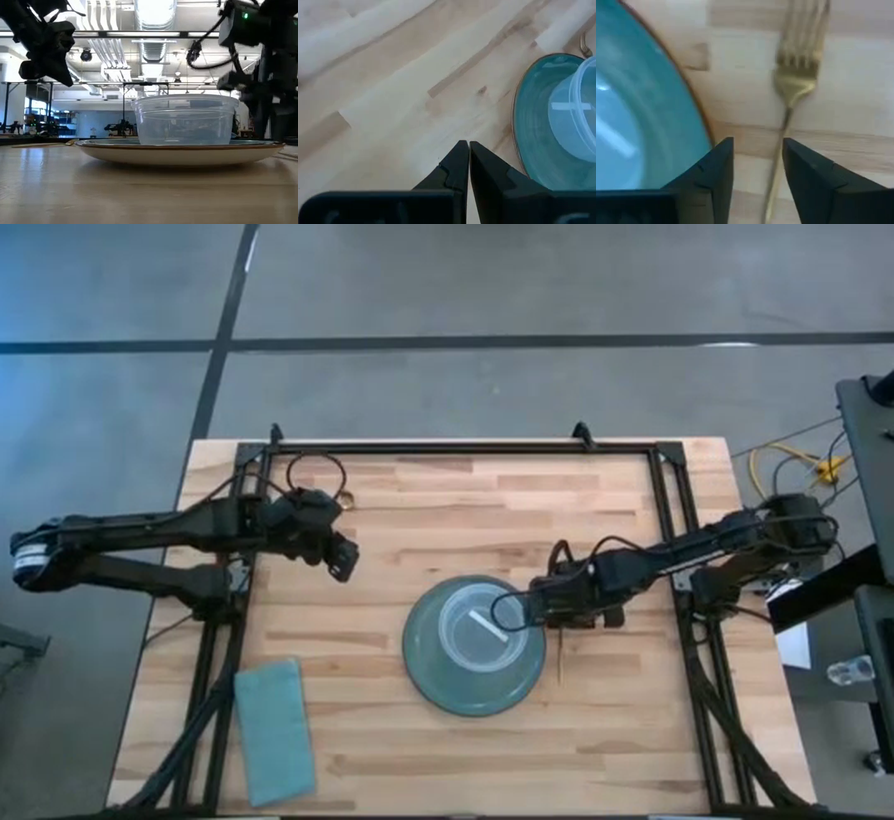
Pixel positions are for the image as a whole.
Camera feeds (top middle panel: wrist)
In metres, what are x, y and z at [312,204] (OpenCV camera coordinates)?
(-0.023, 0.016, 0.035)

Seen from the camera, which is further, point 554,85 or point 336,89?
point 554,85

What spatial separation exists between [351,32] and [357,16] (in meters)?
0.03

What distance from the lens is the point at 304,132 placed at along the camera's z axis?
0.21 metres

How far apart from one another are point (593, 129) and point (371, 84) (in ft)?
1.16

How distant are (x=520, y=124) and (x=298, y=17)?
0.31 meters

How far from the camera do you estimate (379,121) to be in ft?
0.77

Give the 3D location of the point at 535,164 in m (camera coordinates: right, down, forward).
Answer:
(0.122, 0.072, 0.275)

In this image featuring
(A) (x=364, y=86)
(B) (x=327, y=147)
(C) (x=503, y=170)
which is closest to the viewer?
(C) (x=503, y=170)

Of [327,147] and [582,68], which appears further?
[582,68]

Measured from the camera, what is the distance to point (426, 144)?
24.4 cm

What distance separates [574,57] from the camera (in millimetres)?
340

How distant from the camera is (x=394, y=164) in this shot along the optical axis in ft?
0.74

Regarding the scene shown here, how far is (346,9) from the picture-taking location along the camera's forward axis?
10.04 inches

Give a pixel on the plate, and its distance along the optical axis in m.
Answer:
(536, 143), 0.287 m

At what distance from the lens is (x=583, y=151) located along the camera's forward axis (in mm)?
265

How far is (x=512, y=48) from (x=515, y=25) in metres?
0.05

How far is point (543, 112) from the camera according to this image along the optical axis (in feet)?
1.00
